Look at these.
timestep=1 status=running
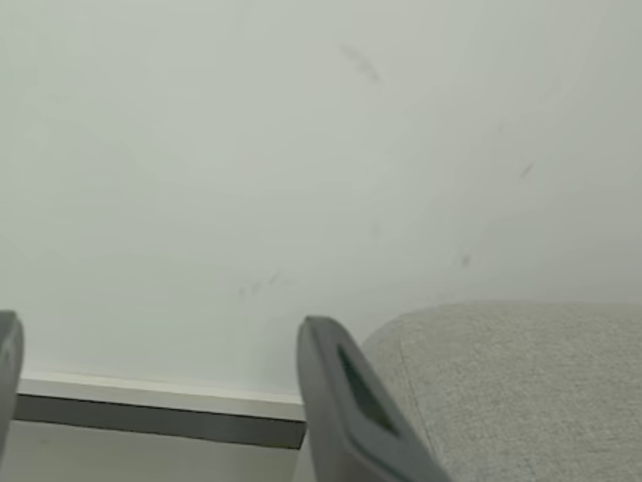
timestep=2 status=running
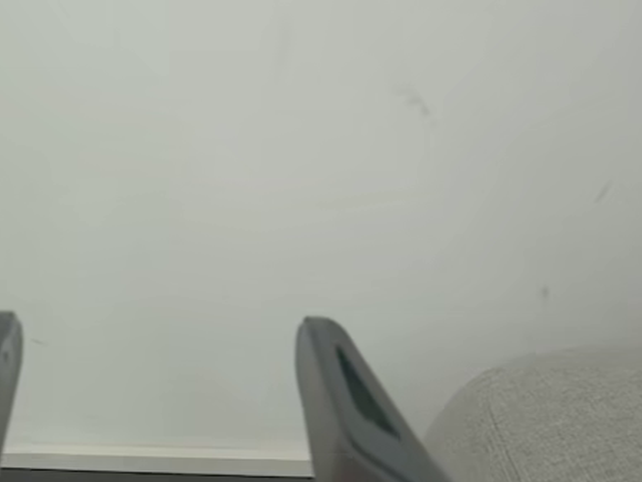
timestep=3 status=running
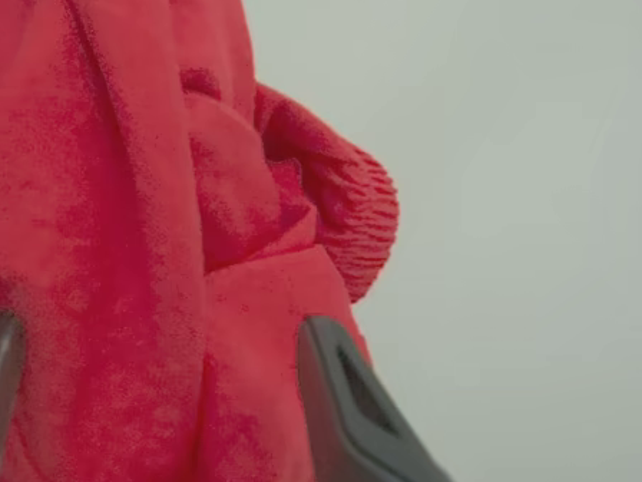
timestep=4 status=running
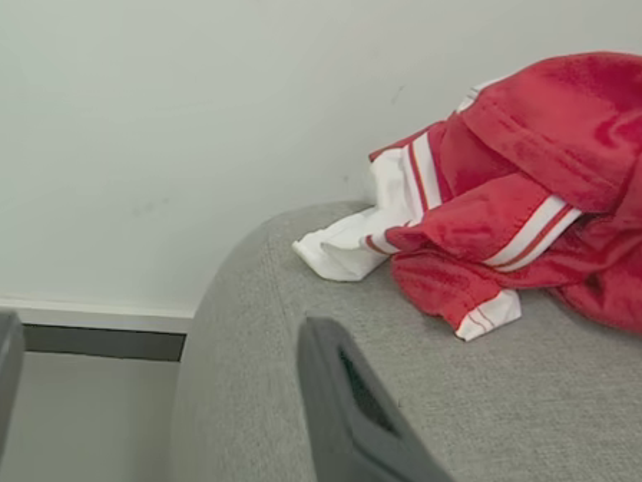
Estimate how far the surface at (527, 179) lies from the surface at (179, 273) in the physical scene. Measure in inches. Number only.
19.0
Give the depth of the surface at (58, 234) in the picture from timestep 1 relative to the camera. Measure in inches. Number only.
26.5
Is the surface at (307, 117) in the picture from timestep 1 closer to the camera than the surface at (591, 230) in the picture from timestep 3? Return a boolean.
False
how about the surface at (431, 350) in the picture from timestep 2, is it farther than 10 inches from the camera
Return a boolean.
True
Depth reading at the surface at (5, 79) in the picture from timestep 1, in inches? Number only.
23.8
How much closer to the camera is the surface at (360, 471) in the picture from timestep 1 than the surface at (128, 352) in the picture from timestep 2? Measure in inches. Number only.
23.8
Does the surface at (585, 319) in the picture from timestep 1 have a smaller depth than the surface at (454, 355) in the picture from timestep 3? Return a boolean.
True
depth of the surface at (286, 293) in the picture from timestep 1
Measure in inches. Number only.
28.8
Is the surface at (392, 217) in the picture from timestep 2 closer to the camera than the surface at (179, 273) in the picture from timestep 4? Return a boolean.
True
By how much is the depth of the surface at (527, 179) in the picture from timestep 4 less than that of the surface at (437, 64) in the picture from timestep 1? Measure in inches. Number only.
10.9
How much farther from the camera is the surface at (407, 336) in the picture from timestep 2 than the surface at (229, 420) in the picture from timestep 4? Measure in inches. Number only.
13.3
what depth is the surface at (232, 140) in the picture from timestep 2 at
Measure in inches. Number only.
24.3
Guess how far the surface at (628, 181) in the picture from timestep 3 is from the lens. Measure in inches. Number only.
20.7
